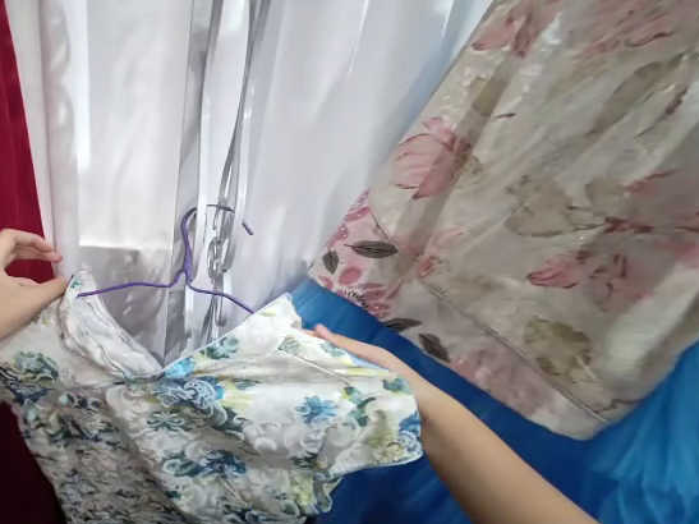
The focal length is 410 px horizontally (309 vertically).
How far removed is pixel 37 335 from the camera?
308 millimetres

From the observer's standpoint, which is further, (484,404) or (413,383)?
(484,404)

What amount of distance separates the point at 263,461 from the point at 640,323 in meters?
0.317

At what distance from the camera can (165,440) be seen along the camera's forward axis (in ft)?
1.100

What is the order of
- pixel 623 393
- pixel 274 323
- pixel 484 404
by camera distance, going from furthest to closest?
pixel 484 404 → pixel 623 393 → pixel 274 323

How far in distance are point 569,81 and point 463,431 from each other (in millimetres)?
430

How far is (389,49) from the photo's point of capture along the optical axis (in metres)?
0.680

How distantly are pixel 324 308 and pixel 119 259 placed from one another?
376 millimetres

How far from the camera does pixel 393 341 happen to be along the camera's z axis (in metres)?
0.573

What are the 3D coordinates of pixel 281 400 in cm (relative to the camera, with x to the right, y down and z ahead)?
(-5.1, 15.1, 33.6)

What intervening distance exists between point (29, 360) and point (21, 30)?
2.047ft

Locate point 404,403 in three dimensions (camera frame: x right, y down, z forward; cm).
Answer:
(4.1, 14.7, 35.4)

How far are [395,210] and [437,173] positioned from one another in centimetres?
7.2

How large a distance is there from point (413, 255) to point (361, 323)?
0.142 m

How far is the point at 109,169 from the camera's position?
2.031ft

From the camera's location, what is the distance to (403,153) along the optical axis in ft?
2.040

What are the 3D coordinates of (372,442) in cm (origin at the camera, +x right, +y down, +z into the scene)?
(1.7, 18.2, 33.0)

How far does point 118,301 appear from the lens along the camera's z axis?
70.8 cm

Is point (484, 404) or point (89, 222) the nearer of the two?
point (484, 404)

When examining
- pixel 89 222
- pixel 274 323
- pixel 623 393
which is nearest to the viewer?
pixel 274 323

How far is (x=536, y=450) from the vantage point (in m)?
0.434

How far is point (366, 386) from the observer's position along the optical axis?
359 mm
